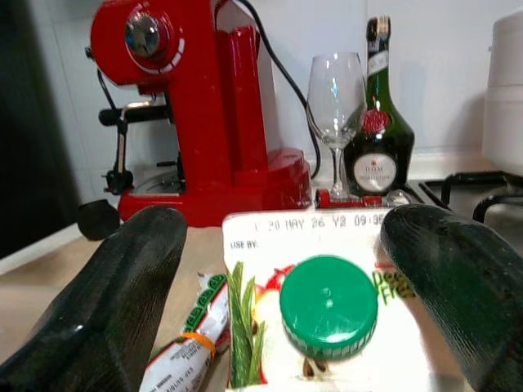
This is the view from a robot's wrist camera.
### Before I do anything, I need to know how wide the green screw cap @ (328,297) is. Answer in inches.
Looks like 1 inch.

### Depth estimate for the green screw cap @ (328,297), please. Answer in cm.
Maybe 9 centimetres.

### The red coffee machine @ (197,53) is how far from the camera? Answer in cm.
Looks like 37 centimetres.

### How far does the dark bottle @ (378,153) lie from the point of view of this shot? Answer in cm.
The dark bottle @ (378,153) sits about 43 centimetres away.

